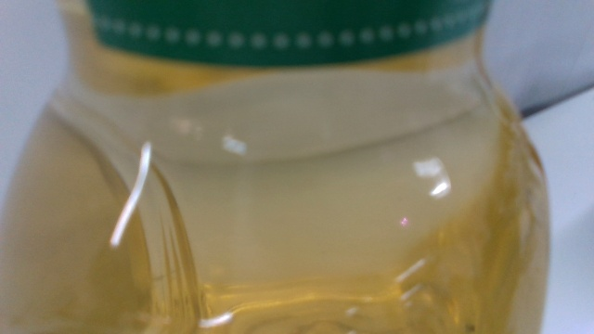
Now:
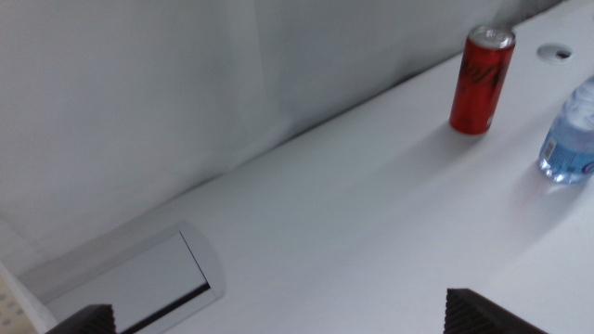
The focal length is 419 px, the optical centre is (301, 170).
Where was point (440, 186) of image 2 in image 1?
out of view
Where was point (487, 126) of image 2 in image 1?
out of view
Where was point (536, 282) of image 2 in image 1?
out of view
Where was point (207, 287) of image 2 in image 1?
out of view
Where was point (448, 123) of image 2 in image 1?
out of view
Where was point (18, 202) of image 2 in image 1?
out of view
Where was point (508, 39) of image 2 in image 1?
out of view
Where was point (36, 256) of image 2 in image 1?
out of view
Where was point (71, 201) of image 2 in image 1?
out of view
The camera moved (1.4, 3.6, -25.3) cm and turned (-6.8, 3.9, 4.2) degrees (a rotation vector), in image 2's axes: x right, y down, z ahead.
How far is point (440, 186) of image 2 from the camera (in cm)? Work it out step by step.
Match in image 1: out of view, so can't triangulate
Estimated depth ≈ 50.3 cm
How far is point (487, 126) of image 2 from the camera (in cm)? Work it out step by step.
Match in image 1: out of view, so can't triangulate
Estimated depth ≈ 54.7 cm
